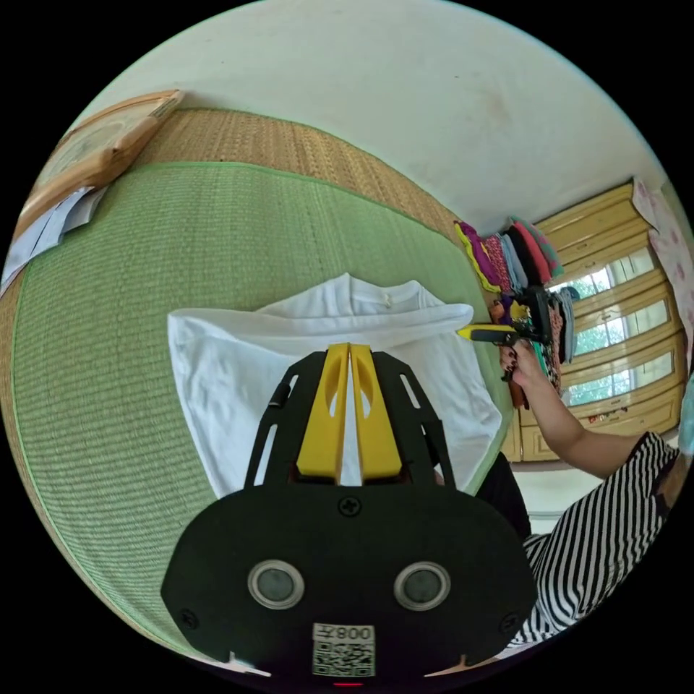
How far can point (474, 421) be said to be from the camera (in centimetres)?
49.0

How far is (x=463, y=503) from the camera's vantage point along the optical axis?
4.5 centimetres

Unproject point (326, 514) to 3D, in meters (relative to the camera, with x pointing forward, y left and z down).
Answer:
(0.045, 0.007, 0.044)

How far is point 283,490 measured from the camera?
0.163 ft

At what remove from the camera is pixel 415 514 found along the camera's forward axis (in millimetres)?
44

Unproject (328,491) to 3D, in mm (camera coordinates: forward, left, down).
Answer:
(50, 6, 40)

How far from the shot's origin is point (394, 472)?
6.2 cm

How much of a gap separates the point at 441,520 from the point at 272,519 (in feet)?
0.154

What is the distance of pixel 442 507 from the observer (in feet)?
0.147

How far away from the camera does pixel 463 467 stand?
1.337 feet

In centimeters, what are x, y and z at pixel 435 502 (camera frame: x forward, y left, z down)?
(4.6, -2.4, 4.3)

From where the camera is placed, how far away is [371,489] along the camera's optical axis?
0.051 meters

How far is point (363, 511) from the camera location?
46mm
